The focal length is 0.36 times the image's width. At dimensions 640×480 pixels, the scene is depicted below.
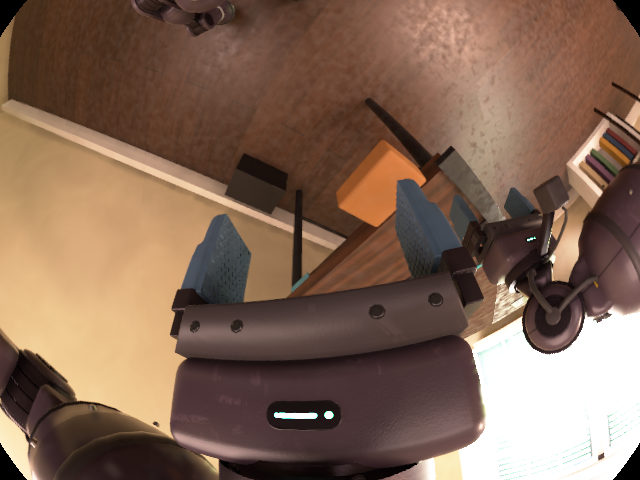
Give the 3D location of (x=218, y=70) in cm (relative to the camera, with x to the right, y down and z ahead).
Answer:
(-47.4, -79.1, 78.6)

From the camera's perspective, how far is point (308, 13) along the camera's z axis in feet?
2.07

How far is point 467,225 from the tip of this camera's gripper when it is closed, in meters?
0.20

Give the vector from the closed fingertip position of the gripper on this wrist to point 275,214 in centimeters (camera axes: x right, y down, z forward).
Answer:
(-26.8, -14.4, 123.8)

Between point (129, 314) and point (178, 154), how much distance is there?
2.961 feet

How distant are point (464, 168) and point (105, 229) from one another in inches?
53.52

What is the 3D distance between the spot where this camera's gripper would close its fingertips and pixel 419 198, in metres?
0.06

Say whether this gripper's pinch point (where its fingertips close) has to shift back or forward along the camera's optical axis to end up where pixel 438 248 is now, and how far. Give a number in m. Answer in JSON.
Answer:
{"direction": "back", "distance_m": 0.052}

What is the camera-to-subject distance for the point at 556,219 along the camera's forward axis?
1.43 metres

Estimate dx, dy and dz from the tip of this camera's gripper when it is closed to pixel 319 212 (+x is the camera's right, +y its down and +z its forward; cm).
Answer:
(0.0, -16.7, 134.3)

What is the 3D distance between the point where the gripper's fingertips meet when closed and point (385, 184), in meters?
0.28

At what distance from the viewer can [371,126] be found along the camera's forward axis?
1.06 metres

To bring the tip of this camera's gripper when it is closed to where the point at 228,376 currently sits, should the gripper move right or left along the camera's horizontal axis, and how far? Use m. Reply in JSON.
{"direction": "left", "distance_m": 0.023}

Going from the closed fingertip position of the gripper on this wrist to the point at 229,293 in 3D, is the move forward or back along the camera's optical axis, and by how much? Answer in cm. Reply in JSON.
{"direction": "back", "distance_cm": 2.0}

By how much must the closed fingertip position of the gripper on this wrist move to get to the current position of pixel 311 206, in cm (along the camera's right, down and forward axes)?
(-5.1, -20.1, 130.4)

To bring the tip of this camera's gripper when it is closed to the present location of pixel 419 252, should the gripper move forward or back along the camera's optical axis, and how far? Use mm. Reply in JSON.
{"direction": "back", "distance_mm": 36}

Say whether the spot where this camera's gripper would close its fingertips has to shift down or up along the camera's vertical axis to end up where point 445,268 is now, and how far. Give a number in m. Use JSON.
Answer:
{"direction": "down", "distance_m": 0.021}

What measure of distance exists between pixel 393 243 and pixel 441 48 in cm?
102.8

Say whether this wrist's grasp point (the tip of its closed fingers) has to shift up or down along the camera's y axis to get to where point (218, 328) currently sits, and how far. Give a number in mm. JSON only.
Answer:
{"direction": "down", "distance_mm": 40}

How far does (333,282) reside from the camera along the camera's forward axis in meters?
0.68
